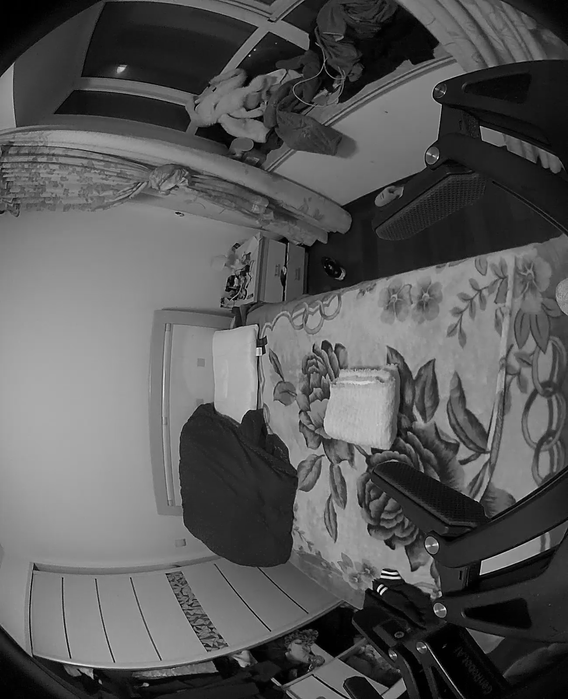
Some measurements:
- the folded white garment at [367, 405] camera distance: 773 mm
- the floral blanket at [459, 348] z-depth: 641 mm
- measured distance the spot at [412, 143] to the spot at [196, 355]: 1684 mm
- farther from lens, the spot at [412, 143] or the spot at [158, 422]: The spot at [158, 422]
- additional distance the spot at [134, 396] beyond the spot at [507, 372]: 898 mm
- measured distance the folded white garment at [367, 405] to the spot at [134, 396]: 1371 mm
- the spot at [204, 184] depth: 1045 mm
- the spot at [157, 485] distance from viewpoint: 1406 mm
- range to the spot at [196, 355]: 1597 mm
